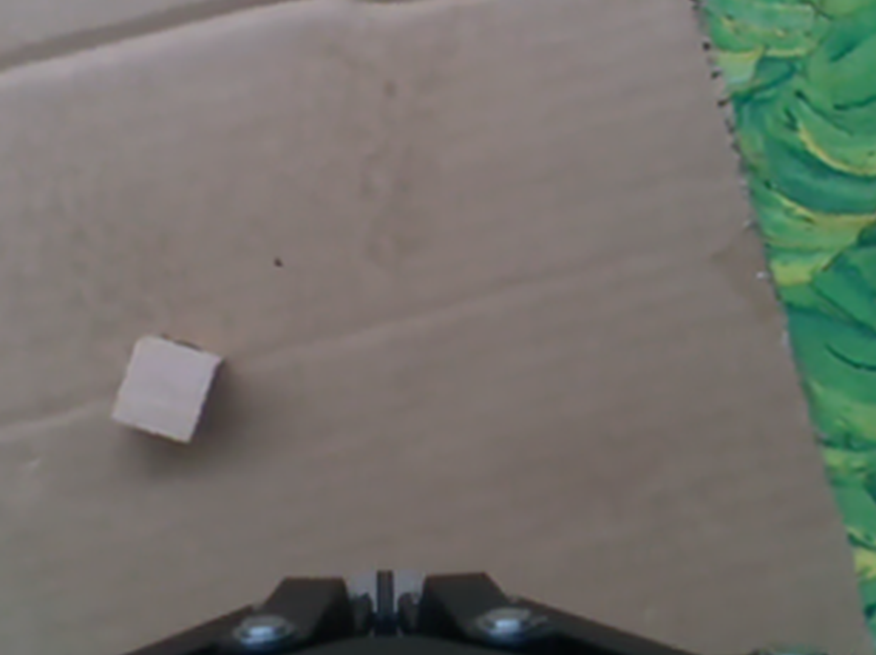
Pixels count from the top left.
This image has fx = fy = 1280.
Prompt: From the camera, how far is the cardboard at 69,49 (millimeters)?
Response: 319 mm

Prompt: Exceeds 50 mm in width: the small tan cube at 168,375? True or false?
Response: False

